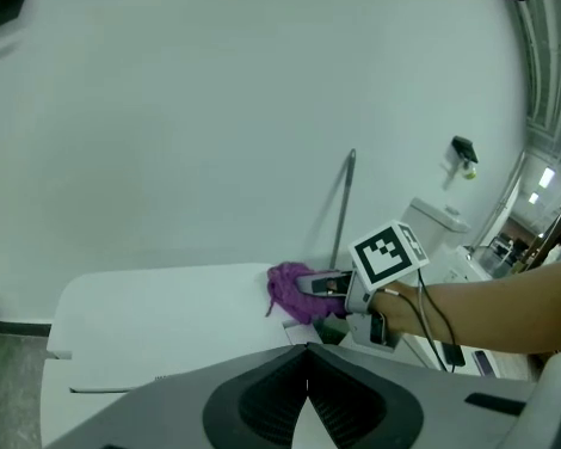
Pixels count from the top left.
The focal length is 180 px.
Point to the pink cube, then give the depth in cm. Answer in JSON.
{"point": null, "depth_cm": null}
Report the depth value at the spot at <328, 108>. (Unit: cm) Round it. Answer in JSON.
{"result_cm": 46}
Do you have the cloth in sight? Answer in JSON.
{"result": true}
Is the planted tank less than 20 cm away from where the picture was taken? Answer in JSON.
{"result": null}
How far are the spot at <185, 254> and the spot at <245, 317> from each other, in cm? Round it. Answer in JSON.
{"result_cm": 36}
